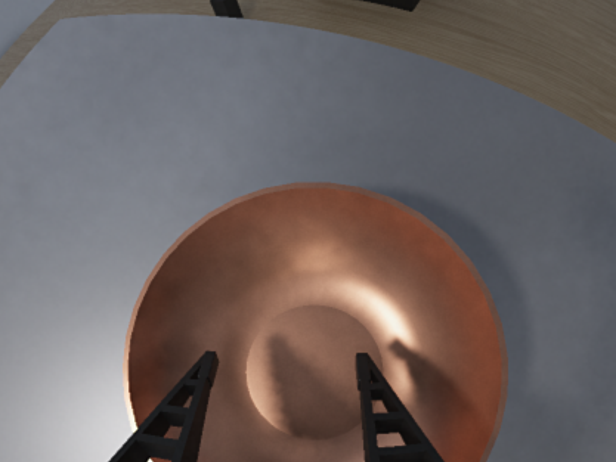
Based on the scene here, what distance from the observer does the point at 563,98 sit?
3.728ft

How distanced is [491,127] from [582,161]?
72mm

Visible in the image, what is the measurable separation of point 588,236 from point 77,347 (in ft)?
1.127

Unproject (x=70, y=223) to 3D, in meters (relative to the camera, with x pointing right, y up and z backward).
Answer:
(-0.190, 0.008, -0.233)

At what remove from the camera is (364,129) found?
216mm

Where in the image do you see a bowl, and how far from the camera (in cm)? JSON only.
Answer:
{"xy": [296, 356], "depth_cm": 16.8}

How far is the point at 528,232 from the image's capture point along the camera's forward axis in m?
0.174

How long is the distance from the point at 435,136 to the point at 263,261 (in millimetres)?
132

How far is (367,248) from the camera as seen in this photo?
0.544 feet

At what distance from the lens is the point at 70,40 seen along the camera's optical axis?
0.363 m

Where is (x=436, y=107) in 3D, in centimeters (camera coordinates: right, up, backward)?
(8.6, 8.5, -21.5)

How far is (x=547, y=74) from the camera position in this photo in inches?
46.94

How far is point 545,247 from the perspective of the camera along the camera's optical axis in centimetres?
16.9

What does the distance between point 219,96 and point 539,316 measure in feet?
0.864

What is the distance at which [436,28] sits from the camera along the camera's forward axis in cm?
136.9
